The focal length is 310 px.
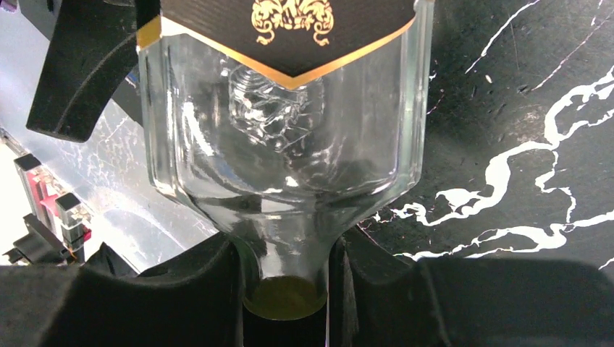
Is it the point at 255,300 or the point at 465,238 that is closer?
the point at 255,300

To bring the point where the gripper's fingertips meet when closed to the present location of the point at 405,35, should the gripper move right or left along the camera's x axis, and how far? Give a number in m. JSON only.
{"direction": "right", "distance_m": 0.030}

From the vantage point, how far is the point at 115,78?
12.0cm

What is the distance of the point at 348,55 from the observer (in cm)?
6.7

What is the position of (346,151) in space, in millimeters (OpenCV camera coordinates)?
(9, -6, 76)

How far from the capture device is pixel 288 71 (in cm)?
6.7

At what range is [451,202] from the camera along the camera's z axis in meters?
0.194

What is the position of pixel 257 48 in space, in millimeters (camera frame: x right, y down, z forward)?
(-10, -27, 65)

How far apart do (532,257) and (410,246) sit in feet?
0.242

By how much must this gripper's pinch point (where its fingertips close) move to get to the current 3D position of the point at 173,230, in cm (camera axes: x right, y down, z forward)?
(-18.4, 5.9, 29.8)

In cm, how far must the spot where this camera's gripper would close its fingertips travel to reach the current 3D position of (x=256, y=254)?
5.6

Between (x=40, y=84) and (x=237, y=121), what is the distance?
0.285ft

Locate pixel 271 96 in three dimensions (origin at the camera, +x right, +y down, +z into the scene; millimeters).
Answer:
(-8, -18, 69)

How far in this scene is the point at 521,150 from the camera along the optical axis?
0.158m

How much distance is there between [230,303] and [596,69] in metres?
0.167

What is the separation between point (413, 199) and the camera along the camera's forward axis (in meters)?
0.208

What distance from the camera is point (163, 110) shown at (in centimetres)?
7.6

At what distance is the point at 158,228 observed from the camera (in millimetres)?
471

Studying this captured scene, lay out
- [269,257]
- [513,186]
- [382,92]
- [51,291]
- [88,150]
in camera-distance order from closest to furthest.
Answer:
[51,291] < [382,92] < [269,257] < [513,186] < [88,150]

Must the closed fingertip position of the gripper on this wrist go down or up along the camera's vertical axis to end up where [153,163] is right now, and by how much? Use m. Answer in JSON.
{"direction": "up", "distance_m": 0.021}

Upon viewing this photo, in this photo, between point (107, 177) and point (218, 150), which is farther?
point (107, 177)

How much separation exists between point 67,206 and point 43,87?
25.30 inches

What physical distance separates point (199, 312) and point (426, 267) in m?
0.050

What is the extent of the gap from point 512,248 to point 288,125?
183 mm

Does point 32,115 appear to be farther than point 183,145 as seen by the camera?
Yes

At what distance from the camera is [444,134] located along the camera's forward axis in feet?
0.570

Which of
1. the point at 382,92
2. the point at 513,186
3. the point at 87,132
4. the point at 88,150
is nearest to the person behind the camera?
the point at 382,92
